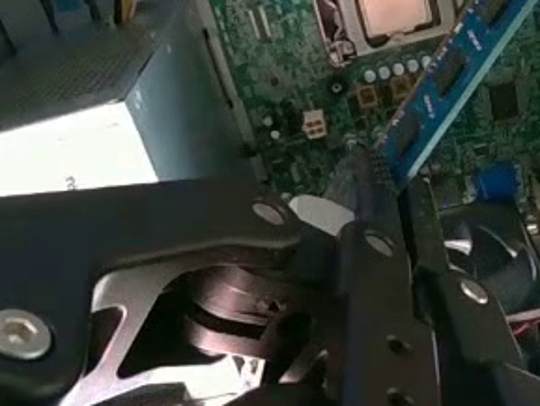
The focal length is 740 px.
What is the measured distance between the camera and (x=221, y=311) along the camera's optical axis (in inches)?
4.43

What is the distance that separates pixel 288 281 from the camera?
0.377ft

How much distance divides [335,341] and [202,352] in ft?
0.076

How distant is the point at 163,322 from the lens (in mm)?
110

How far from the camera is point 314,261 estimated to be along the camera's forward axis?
122 mm

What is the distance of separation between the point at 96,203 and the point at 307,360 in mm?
37

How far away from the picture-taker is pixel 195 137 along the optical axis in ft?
1.074

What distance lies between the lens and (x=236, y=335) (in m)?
0.113

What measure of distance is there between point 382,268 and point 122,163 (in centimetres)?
15.8

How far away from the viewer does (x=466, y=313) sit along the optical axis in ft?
0.383

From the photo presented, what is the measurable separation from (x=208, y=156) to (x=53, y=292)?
261 mm

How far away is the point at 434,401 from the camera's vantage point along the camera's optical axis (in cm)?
8.7

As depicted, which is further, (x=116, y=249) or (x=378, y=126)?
(x=378, y=126)

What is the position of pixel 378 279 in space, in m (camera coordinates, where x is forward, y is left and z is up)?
(0.110, -0.016, -0.012)

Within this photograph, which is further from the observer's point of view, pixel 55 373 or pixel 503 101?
pixel 503 101

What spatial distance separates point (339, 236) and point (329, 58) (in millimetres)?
262

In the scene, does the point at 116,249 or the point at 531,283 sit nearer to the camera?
the point at 116,249

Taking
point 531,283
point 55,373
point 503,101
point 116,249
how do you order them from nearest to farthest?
point 55,373 → point 116,249 → point 531,283 → point 503,101

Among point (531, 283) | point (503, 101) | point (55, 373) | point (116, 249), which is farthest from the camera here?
point (503, 101)

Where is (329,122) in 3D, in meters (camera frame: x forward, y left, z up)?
(0.395, -0.032, 0.042)

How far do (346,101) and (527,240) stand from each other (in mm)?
121

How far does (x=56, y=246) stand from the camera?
0.091m

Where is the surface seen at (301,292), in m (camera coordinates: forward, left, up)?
(0.116, -0.005, -0.014)
